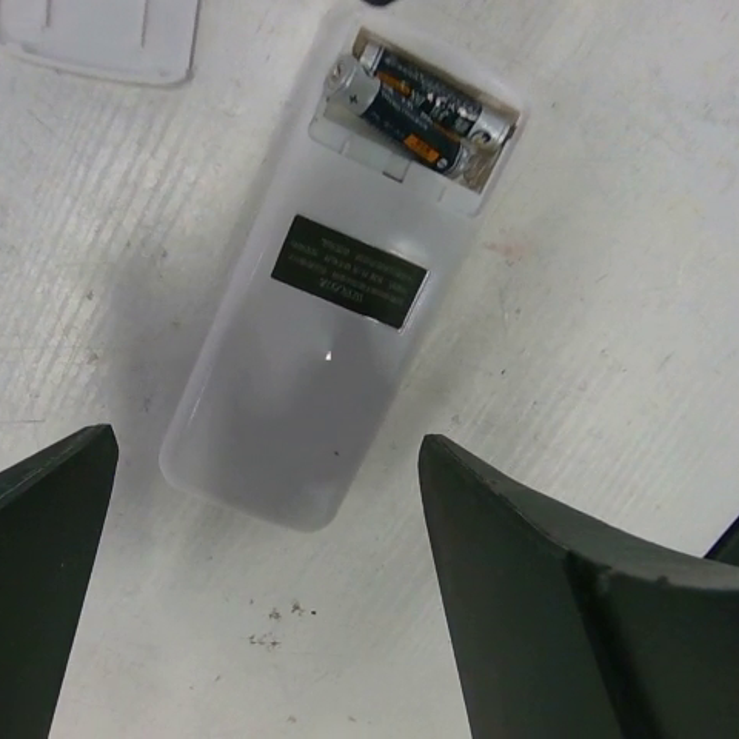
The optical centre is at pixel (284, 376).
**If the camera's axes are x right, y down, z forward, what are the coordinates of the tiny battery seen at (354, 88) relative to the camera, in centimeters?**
(1.7, -6.9, 14.4)

